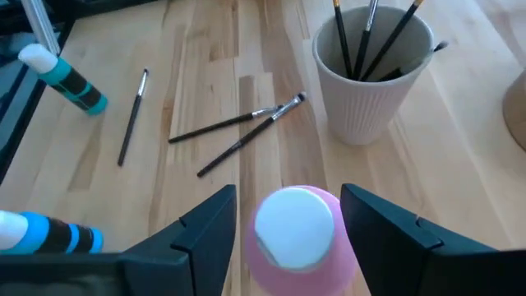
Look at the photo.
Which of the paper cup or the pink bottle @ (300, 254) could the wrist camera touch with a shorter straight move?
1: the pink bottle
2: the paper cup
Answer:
1
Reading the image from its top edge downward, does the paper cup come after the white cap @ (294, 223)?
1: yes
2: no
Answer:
2
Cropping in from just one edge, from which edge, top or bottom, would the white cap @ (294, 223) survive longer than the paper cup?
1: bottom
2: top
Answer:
2
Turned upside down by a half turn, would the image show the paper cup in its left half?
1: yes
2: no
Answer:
1
